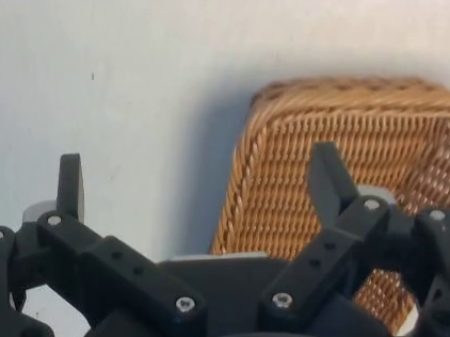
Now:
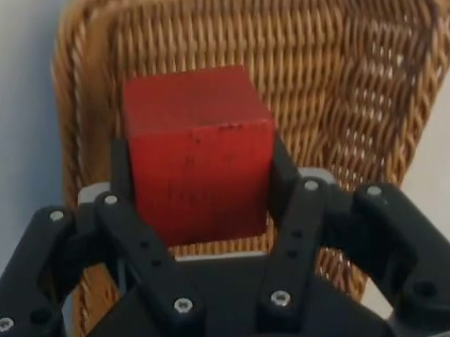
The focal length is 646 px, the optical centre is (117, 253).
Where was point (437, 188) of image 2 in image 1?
out of view
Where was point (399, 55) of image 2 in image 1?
out of view
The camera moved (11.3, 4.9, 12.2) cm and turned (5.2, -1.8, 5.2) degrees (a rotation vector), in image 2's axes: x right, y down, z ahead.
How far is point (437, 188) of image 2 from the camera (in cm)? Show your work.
In image 1: out of view, so can't triangulate
Depth ≈ 43.8 cm
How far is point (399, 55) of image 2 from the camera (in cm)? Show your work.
In image 1: out of view, so can't triangulate
Depth ≈ 33.6 cm
